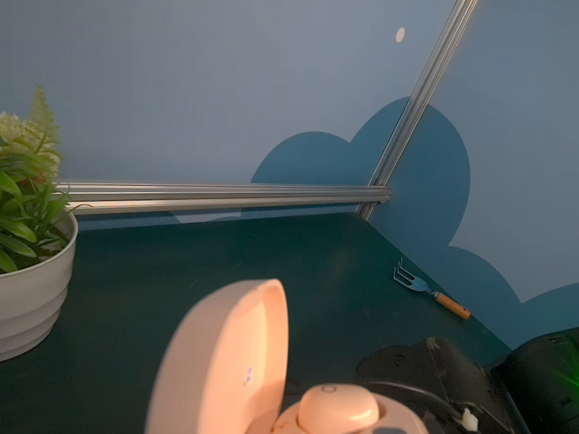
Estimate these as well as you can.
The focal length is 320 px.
[request] Is the spot at (x=153, y=93) in front of the spot at (x=403, y=196), as seen from the camera? True or false?
[reply] True.
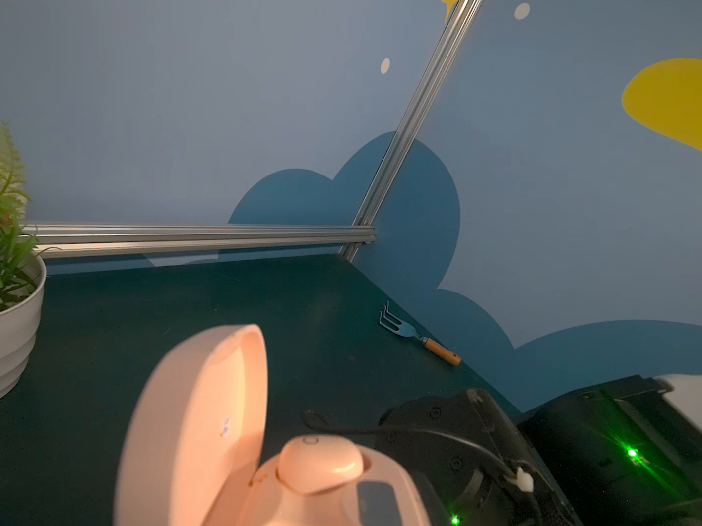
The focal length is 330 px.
[request] Is the spot at (x=136, y=216) in front of the spot at (x=363, y=49), as seen from the camera? True or false?
[reply] True.
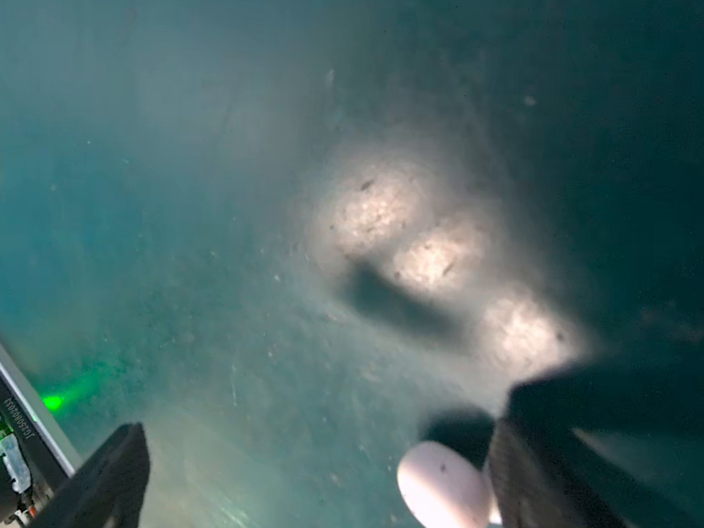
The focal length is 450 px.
[request] Is the spot at (x=226, y=262) in front of the spot at (x=595, y=21), as seen from the camera? True or false?
[reply] False.
